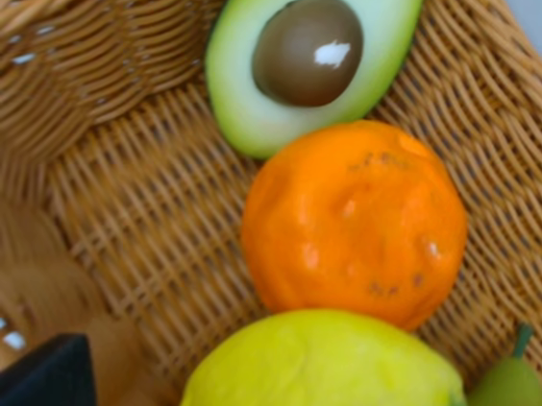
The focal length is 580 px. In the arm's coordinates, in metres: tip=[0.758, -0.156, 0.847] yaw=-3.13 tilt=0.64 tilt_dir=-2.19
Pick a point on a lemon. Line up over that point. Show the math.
Lemon: at (322, 378)
Spot straight below the gripper: (252, 340)
Error right in the image: about 0.013 m
Error up in the image: about -0.009 m
Image right, in the arm's axes = (cos(yaw), sin(yaw)) = (cos(-3.13), sin(-3.13)) = (-1.000, -0.012)
Image up, in the arm's axes = (-sin(yaw), cos(yaw)) = (0.012, -1.000)
Move = error right * image right + error up * image up = 0.013 * (-1.000, -0.012) + (-0.009) * (0.012, -1.000) = (-0.013, 0.009) m
Target = tip + move = (0.758, -0.156) + (-0.013, 0.009) = (0.745, -0.147) m
Length of the move = sqrt((-0.013)^2 + 0.009^2) = 0.016 m
Already lined up (within 0.02 m)? 0.016 < 0.02, so yes
